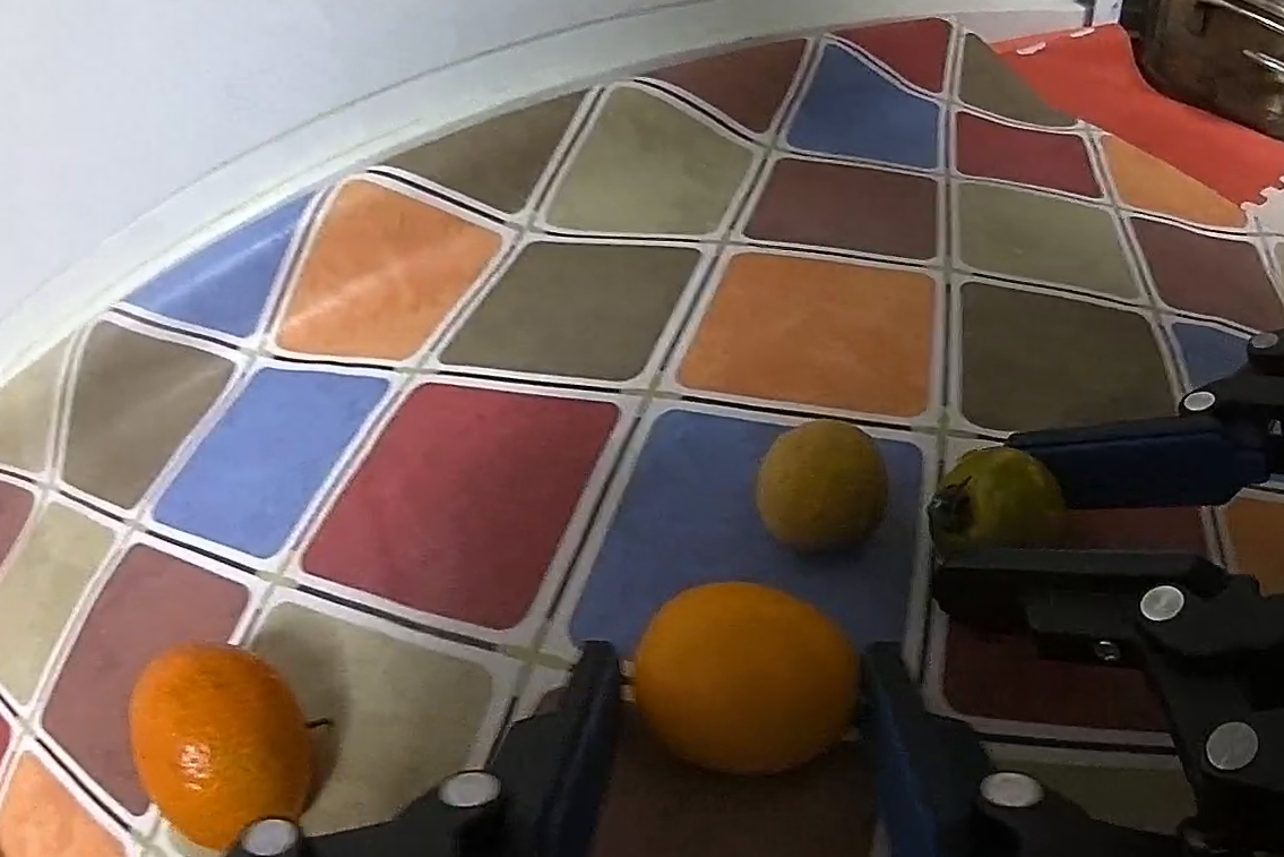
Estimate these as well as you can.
**Question:** How wide must the gripper open to fit around the small yellow fruit at pixel (x=818, y=493)?
**Answer:** Close to 2.6 centimeters.

**Question:** Please report the distance between the lens and the small yellow fruit at pixel (x=818, y=493).
**Answer:** 13.3 centimeters from the camera.

